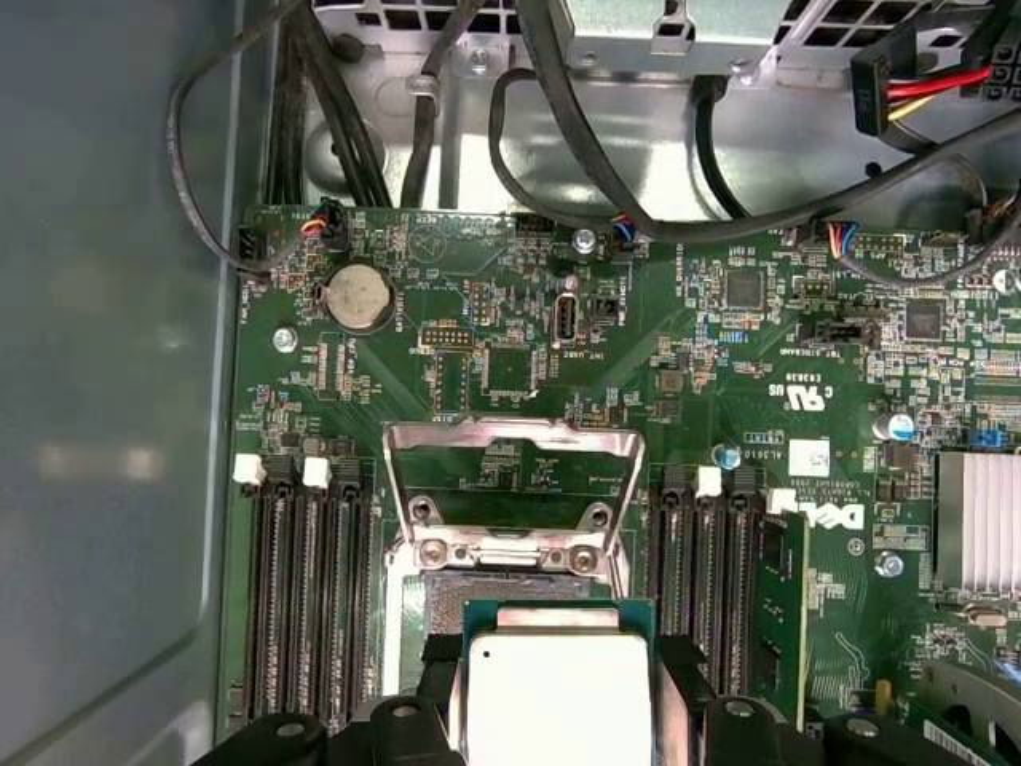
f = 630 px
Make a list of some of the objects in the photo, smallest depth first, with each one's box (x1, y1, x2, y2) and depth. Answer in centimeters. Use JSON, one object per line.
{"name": "black cable", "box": [517, 0, 1021, 244], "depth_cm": 13.1}
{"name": "silver heat sink", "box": [936, 453, 1021, 598], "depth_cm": 18.7}
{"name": "black cable", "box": [838, 204, 1021, 289], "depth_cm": 19.4}
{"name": "metal CPU socket bracket", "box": [383, 418, 645, 595], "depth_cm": 19.4}
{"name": "black RAM slot", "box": [721, 501, 758, 696], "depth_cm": 19.5}
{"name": "black cable", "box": [488, 70, 1021, 244], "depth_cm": 19.6}
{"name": "black RAM slot", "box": [266, 490, 295, 712], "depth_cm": 19.6}
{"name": "black RAM slot", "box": [692, 498, 727, 689], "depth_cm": 19.6}
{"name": "black RAM slot", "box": [244, 492, 274, 721], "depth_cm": 19.7}
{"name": "black RAM slot", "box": [313, 492, 345, 723], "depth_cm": 19.7}
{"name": "black RAM slot", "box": [646, 485, 668, 635], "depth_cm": 19.7}
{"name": "black RAM slot", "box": [286, 490, 319, 713], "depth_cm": 19.7}
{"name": "black RAM slot", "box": [343, 492, 372, 718], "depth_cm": 19.8}
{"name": "green motherboard", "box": [220, 211, 1021, 736], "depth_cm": 20.0}
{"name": "black cable", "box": [691, 75, 750, 219], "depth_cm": 21.1}
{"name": "black cable", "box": [295, 3, 392, 207], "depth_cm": 21.1}
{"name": "black cable", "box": [298, 29, 376, 207], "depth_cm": 21.4}
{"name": "black cable", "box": [400, 0, 487, 209], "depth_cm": 21.8}

